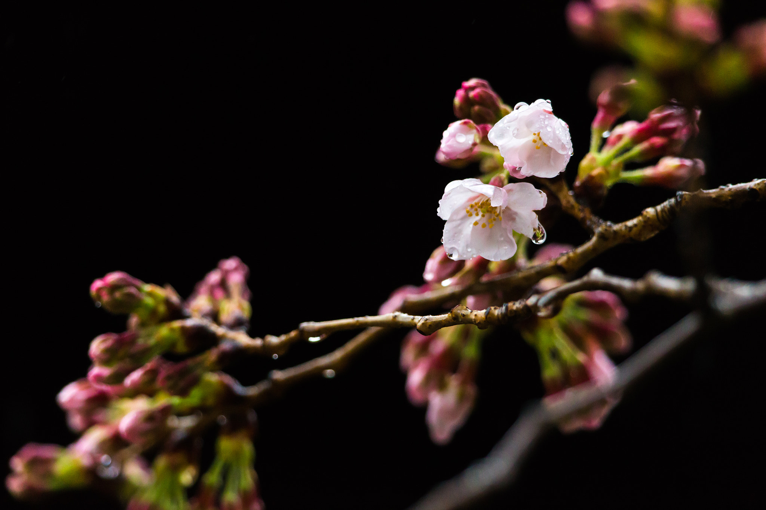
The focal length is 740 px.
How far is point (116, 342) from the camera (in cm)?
21.9
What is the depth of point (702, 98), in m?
0.14
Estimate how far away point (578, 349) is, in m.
0.27
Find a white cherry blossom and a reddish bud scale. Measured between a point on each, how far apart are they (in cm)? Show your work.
White cherry blossom: at (488, 218), depth: about 17.2 cm
Reddish bud scale: at (478, 102), depth: about 17.8 cm
Offset in the image plane: about 2.8 cm
Depth offset = 17.8 - 17.2 = 0.6 cm
Straight-line distance = sqrt(offset in the image plane^2 + depth offset^2) = sqrt(2.8^2 + 0.6^2) = 2.9 cm
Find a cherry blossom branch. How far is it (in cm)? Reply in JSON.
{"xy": [513, 307], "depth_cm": 15.2}
